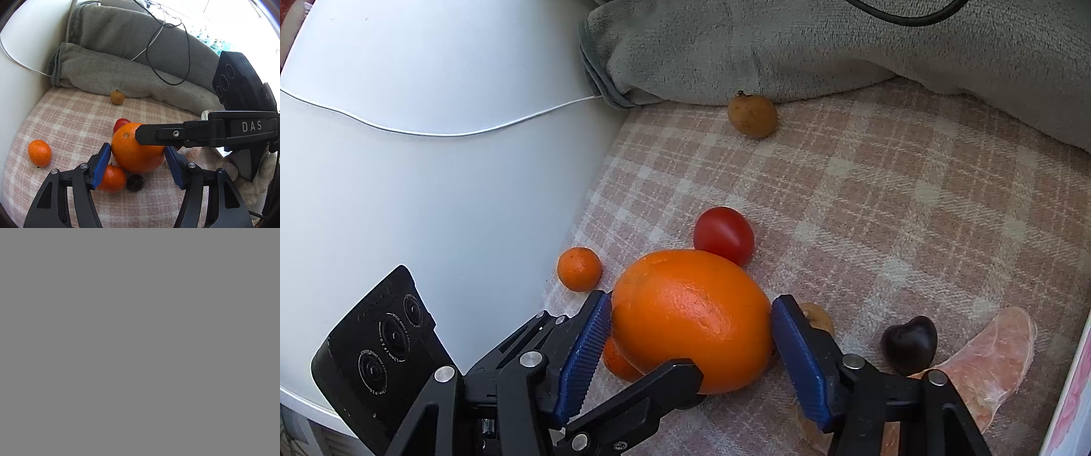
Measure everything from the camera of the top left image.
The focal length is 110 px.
Tell me which of the dark cherry at 135,182 and the folded grey blanket at 122,70 is more distant from the lens.
A: the folded grey blanket
B: the dark cherry
A: the folded grey blanket

Checking: how far is the brownish round fruit at 117,97 from my camera right now?
A: 43cm
B: 89cm
C: 21cm
C: 21cm

Give your best guess for how wide the brownish round fruit at 117,97 is.
A: 2cm
B: 3cm
B: 3cm

What's the distance between the dark cherry at 135,182 and the folded grey blanket at 122,70?
A: 39cm
B: 69cm
C: 12cm
D: 22cm
D: 22cm

